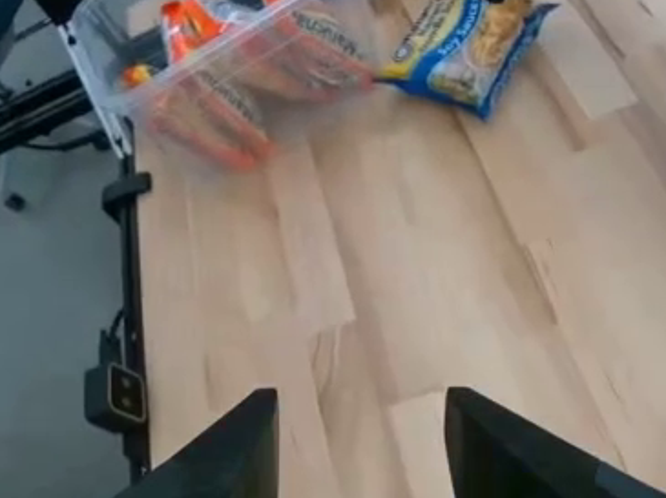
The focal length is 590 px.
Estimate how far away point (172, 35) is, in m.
0.54
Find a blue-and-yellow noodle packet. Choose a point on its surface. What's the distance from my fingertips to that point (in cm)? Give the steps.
Where the fingertips would meet: at (369, 408), depth ≈ 10.9 cm
Blue-and-yellow noodle packet: at (469, 39), depth ≈ 51.5 cm
Forward = object depth − fingertip depth = 51.5 − 10.9 = 40.6 cm
Right of the fingertips ≈ 12.8 cm
Down from the fingertips ≈ -25.3 cm
Straight-line distance = √(forward² + right² + down²) = √(40.6² + 12.8² + (-25.3)²) = 49.5 cm
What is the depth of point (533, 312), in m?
0.43
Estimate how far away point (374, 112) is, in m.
0.57
